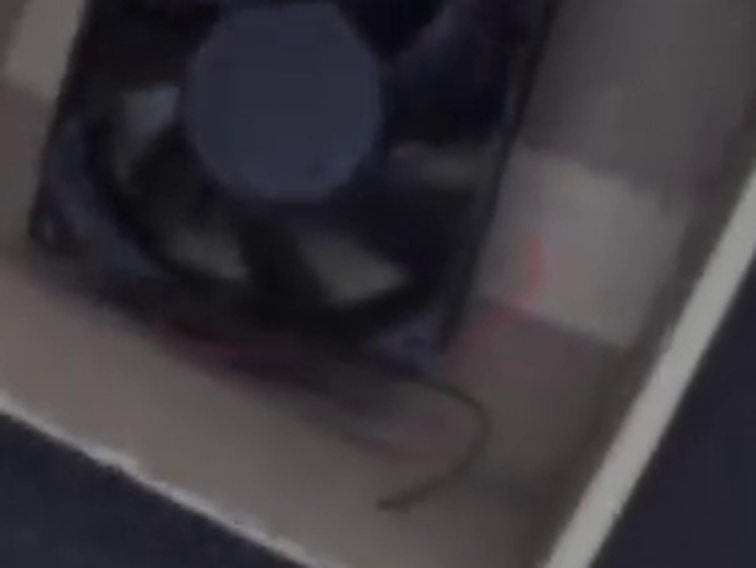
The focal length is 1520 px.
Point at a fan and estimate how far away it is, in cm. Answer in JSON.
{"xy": [290, 129], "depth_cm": 30.4}
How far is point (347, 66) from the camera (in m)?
0.300
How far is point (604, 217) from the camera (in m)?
0.324
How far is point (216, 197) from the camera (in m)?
0.316
